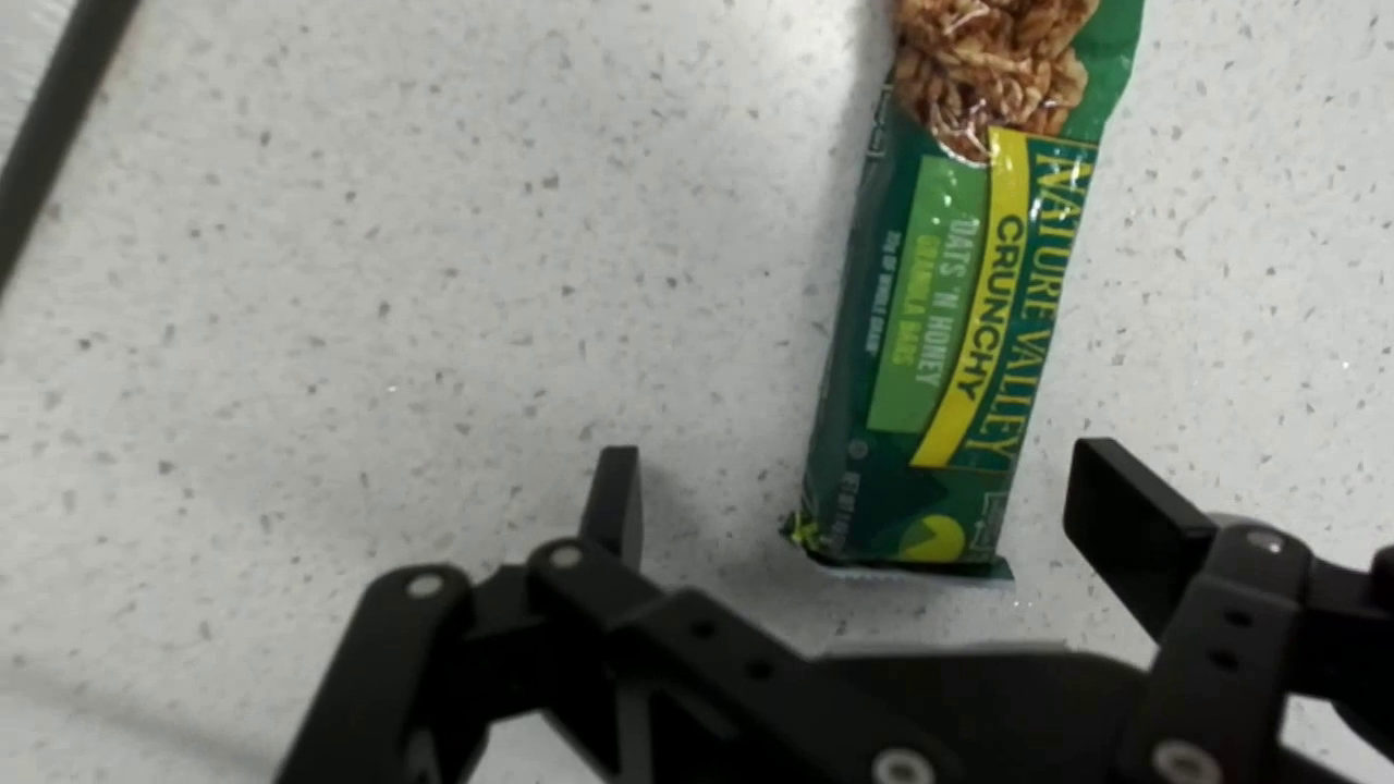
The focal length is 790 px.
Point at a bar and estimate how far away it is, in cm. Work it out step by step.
Position in the image: (958, 326)
Endpoints: (844, 254), (1059, 299)
Apparent size = √((1059 - 844)² + (299 - 254)²) = 220 px
Actual size ≈ 4.3 cm
Distance from the camera = focal length · actual size / apparent size = 790 · 4.3 / 220 = 15.4 cm
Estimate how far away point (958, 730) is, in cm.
8.2
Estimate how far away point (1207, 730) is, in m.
0.07
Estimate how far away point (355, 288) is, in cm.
15.5
